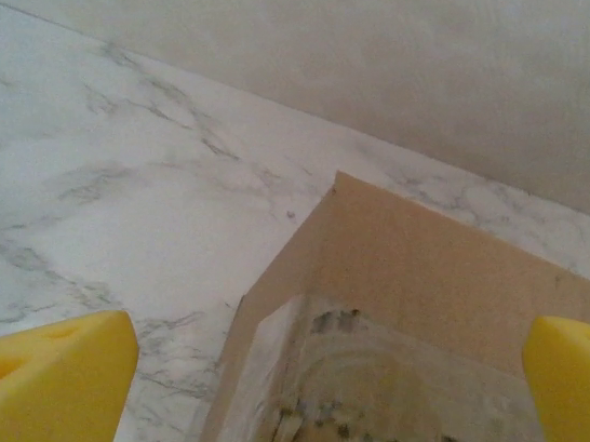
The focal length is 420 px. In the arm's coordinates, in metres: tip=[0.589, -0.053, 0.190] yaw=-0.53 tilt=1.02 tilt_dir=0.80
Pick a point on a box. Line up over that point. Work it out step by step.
Box: pixel (372, 351)
Where the gripper would land: (318, 341)
Offset right in the image ~ 0.014 m
Offset up in the image ~ -0.002 m
Image right, in the arm's axes = (cos(yaw), sin(yaw)) = (cos(-0.53), sin(-0.53)) = (0.863, -0.506)
Image up, in the arm's axes = (-sin(yaw), cos(yaw)) = (0.506, 0.863)
Move = offset right * image right + offset up * image up = 0.014 * (0.863, -0.506) + (-0.002) * (0.506, 0.863) = (0.011, -0.009) m
Target = tip + move = (0.589, -0.053) + (0.011, -0.009) = (0.600, -0.062) m
Distance to move = sqrt(0.011**2 + (-0.009)**2) = 0.014 m
Lined up already (within 0.02 m)? 0.014 < 0.02, so yes
